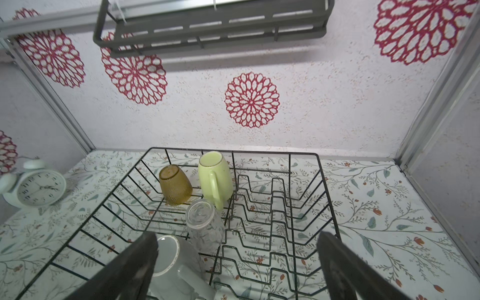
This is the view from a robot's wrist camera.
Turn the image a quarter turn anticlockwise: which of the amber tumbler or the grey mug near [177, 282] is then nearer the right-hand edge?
the grey mug
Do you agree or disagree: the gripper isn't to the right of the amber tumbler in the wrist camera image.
disagree
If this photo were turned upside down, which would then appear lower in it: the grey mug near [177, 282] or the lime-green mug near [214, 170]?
the lime-green mug
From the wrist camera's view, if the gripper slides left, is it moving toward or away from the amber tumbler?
toward
